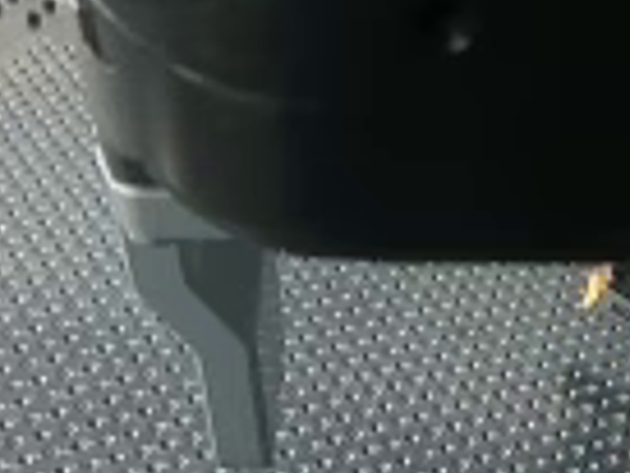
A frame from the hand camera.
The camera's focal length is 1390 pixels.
From where this photo was taken, how far away is pixel [11, 34]?
=> 107.9 cm
Estimate depth: pixel [43, 167].
=> 93.7 cm
how far apart pixel [498, 365] and pixel [29, 20]
=> 48.7 cm
How far from the camera would you say pixel [29, 20] is?
=> 110.3 cm
Estimate the distance between the camera and pixel [498, 365].
=> 83.0 cm
What is the depth value of pixel [29, 337]?
=> 78.8 cm
From pixel [29, 337], how far is pixel [356, 282]?
=> 20.6 cm
